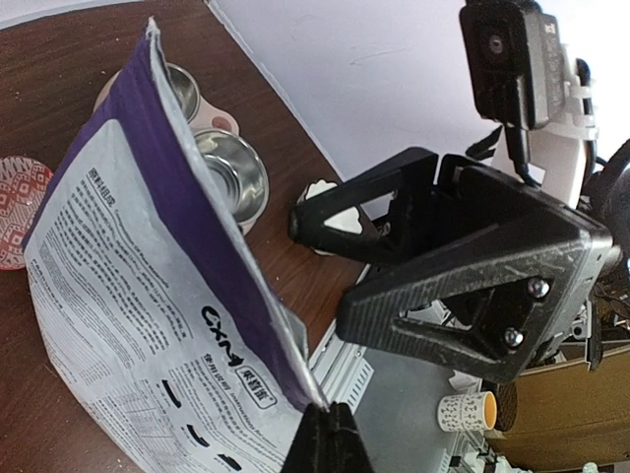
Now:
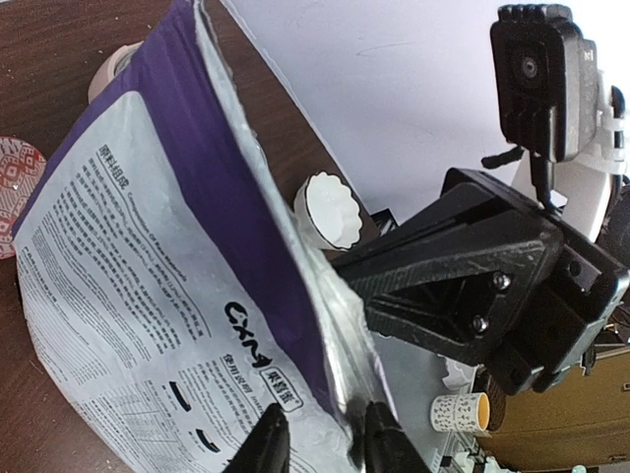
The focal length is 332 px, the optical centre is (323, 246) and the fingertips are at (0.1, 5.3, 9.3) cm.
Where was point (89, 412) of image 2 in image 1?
[96, 411]
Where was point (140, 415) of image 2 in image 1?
[140, 412]
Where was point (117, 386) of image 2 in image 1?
[119, 386]
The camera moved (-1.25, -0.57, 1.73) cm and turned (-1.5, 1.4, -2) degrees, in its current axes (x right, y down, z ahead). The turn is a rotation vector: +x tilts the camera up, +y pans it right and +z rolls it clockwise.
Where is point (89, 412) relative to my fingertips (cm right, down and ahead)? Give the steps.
Match in image 1: (96, 411)
Lens distortion: too large to triangulate
Estimated depth ≈ 20.1 cm
Right of the camera ≈ -19.2 cm
Down from the camera ≈ 13.6 cm
Offset = (right, down, depth) - fingertips = (-19.2, 13.6, 20.1) - (0.1, 5.3, 9.3) = (-19.3, 8.3, 10.8) cm
Would closing now pinch that exact spot? no
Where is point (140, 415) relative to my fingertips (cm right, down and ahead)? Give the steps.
Match in image 1: (140, 412)
Lens distortion: too large to triangulate
Estimated depth ≈ 18.3 cm
Right of the camera ≈ -12.6 cm
Down from the camera ≈ 11.5 cm
Offset = (right, down, depth) - fingertips = (-12.6, 11.5, 18.3) - (0.1, 5.3, 9.3) = (-12.7, 6.2, 9.0) cm
Would closing now pinch that exact spot? no
